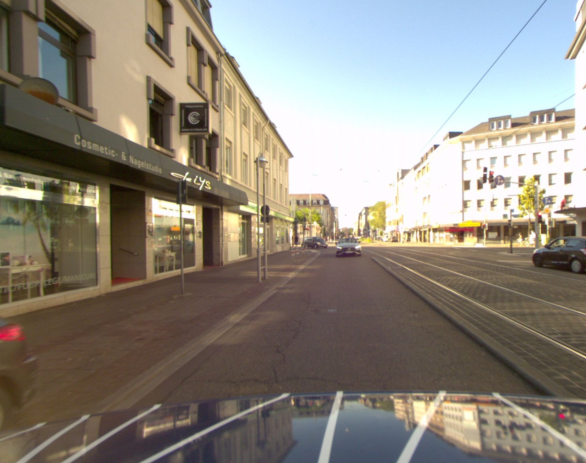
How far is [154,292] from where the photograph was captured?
9.80m

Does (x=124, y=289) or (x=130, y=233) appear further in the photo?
(x=130, y=233)

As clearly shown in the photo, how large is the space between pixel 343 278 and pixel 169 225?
7235 mm

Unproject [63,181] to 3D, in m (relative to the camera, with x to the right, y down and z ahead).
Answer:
(-5.89, -1.30, 9.08)

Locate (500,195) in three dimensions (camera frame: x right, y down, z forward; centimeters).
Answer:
(3014, -530, 4015)

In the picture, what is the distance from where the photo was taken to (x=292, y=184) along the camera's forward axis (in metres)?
36.8

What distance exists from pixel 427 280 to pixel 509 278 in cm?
311

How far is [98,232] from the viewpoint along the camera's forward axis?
29.0 ft

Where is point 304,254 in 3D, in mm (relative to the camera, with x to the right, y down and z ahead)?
(1175, 2056, 27184)

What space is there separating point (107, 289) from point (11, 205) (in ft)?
9.44

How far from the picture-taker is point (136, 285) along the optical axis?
10.2 m

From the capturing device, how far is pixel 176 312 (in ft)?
24.1

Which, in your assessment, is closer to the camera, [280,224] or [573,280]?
[573,280]

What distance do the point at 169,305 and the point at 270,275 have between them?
5.82 metres

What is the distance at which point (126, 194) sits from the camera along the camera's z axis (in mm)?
10567

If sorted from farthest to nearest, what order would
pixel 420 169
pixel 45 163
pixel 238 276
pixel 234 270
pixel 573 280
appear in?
1. pixel 420 169
2. pixel 234 270
3. pixel 238 276
4. pixel 573 280
5. pixel 45 163

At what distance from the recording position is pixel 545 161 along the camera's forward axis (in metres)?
37.1

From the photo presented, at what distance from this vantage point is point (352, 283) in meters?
10.6

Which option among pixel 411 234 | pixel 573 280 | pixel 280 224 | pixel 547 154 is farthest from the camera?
pixel 411 234

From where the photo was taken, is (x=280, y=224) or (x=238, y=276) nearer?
(x=238, y=276)

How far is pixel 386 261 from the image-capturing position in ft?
57.9

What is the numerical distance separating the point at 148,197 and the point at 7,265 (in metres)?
4.26

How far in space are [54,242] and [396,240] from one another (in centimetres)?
7343
